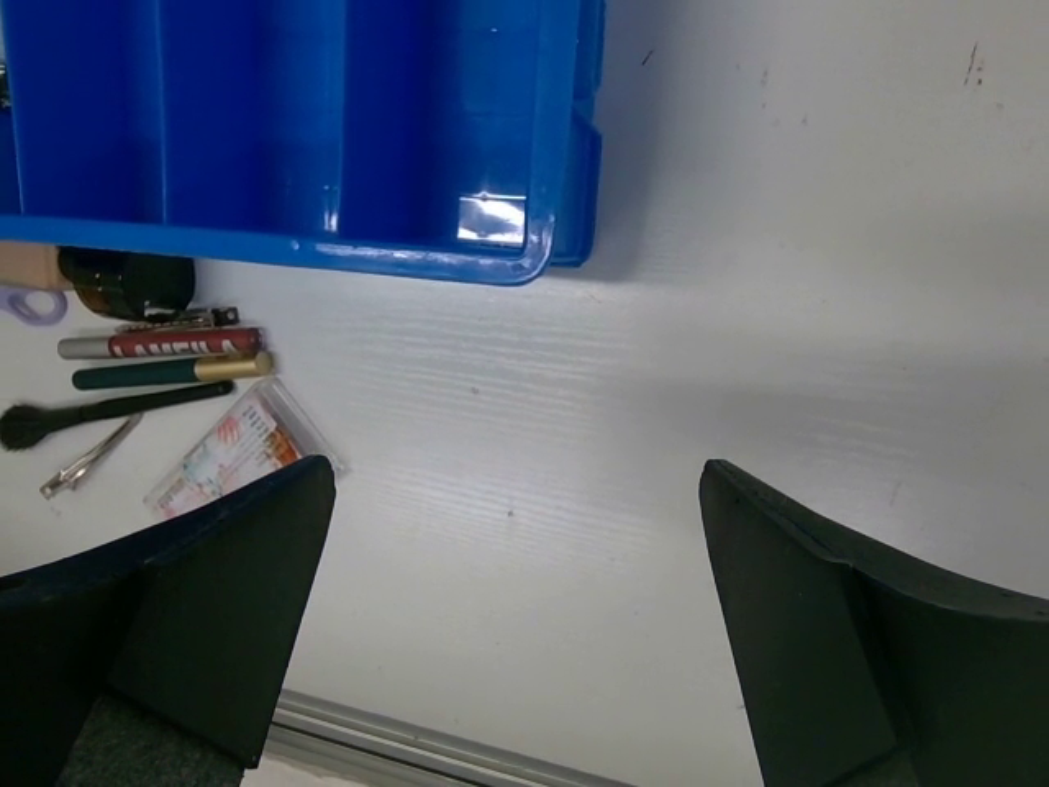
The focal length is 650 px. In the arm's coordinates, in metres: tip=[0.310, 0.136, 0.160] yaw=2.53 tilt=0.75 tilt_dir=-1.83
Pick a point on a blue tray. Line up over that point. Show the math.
Blue tray: at (402, 138)
Spot straight below the gripper: (628, 378)
Gap right in the image ≈ -0.098 m
Gap up in the image ≈ 0.103 m
Image right, in the arm's axes = (cos(yaw), sin(yaw)) = (cos(2.53), sin(2.53)) = (-0.819, 0.574)
Image up, in the arm's axes = (-sin(yaw), cos(yaw)) = (-0.574, -0.819)
Move = gap right · image right + gap up · image up = -0.098 · (-0.819, 0.574) + 0.103 · (-0.574, -0.819) = (0.021, -0.141) m
Goal = tip + move = (0.310, 0.136) + (0.021, -0.141) = (0.331, -0.005) m
Distance to move = √(0.021² + (-0.141)²) = 0.143 m
Lined up to begin with (within 0.02 m)? 0.143 ≥ 0.02, so no
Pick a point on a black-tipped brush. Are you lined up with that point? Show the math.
Black-tipped brush: at (27, 425)
Spot straight below the gripper: (628, 378)
Gap right in the image ≈ -0.365 m
Gap up in the image ≈ -0.046 m
Image right, in the arm's axes = (cos(yaw), sin(yaw)) = (cos(2.53), sin(2.53)) = (-0.819, 0.574)
Image up, in the arm's axes = (-sin(yaw), cos(yaw)) = (-0.574, -0.819)
Move = gap right · image right + gap up · image up = -0.365 · (-0.819, 0.574) + (-0.046) · (-0.574, -0.819) = (0.325, -0.172) m
Goal = tip + move = (0.310, 0.136) + (0.325, -0.172) = (0.635, -0.036) m
Distance to move = √(0.325² + (-0.172)²) = 0.368 m
Lined up (within 0.02 m)? 0.368 ≥ 0.02, so no
